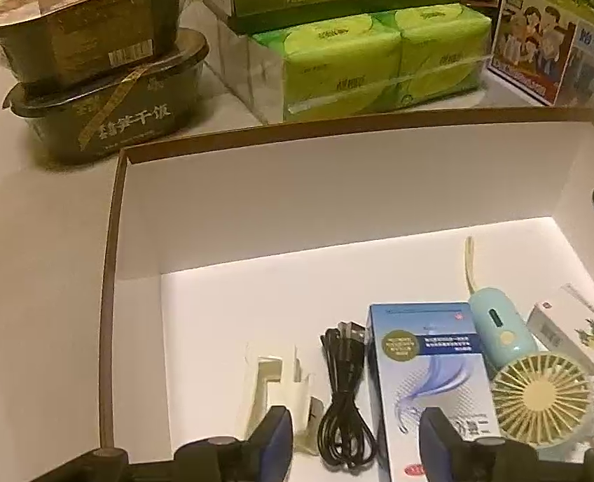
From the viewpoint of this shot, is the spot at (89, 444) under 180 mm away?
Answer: no
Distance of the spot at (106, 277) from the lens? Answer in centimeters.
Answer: 24.1
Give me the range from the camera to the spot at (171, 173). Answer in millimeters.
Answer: 326
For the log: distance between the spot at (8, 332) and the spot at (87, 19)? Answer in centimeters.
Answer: 27.1
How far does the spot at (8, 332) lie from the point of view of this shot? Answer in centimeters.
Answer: 35.9
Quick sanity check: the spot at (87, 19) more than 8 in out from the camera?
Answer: yes
